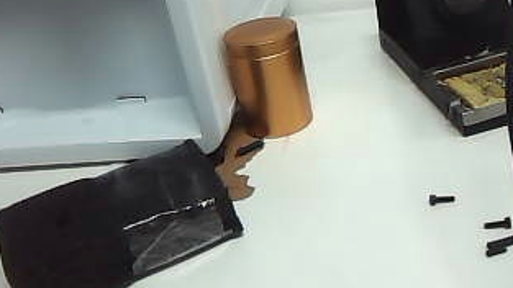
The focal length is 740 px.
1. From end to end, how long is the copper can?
0.075 metres
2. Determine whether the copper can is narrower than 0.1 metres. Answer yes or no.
yes
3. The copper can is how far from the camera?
0.450 metres
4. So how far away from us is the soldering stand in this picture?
0.512 metres
